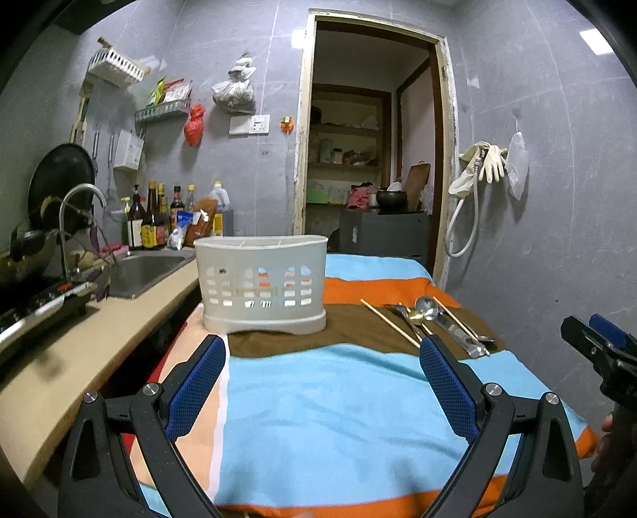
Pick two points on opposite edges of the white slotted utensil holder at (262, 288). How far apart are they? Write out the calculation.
True size ≈ 13.9 cm
Edges: (261, 236), (261, 330)
Size in pixels = 330 - 236 = 94 px
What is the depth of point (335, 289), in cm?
50.8
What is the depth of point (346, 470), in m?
0.135
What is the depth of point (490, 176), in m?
0.723
